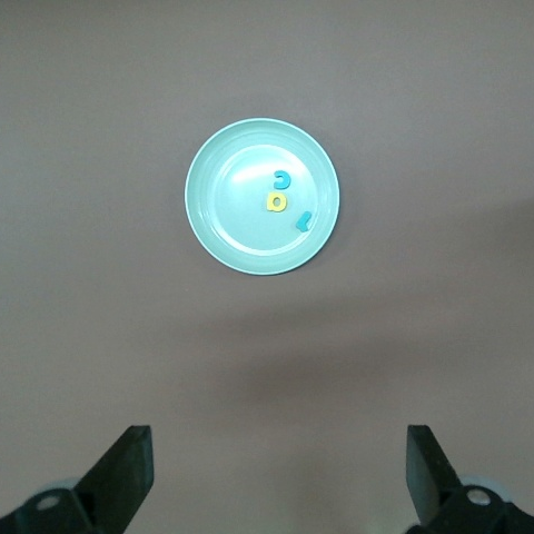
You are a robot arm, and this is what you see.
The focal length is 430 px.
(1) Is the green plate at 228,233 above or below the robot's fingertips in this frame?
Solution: Above.
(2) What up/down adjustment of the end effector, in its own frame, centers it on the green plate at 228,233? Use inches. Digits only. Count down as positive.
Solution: -3.1
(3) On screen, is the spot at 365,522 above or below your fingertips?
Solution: Below.
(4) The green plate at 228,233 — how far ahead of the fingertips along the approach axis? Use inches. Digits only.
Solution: 16.4
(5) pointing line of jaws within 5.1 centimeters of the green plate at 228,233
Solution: No.
